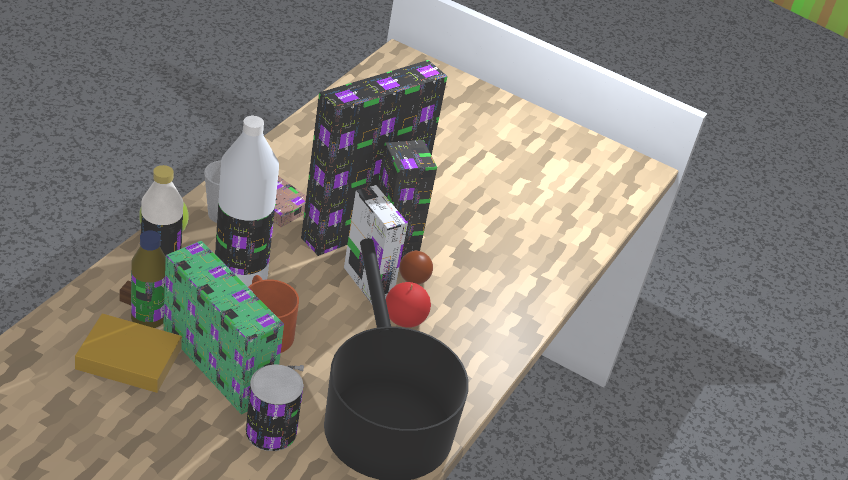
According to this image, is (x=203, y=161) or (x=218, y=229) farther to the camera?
(x=203, y=161)

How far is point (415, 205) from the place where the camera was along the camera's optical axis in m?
2.075

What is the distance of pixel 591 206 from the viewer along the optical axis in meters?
2.371

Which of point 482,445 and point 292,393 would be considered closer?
point 292,393

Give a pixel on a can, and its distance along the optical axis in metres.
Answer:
(274, 407), 1.756 metres

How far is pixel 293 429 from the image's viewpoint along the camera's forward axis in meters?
1.812

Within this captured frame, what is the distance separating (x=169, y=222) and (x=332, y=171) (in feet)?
0.884

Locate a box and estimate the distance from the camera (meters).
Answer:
(219, 321), 1.809 meters

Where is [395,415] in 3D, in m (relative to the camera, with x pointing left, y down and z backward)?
(0.043, 0.263, -1.905)

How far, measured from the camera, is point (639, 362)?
298.9 cm

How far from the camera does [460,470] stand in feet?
8.732

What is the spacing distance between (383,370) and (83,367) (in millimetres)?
446

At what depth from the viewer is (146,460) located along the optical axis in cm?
177.6

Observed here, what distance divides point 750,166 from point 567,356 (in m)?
1.084

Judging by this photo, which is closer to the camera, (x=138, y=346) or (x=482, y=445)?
(x=138, y=346)

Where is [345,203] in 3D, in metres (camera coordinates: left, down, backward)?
(0.130, -0.061, -2.107)

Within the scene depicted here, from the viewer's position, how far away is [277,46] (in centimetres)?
375.3

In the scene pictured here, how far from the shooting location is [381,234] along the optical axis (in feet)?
6.530

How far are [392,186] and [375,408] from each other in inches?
14.42
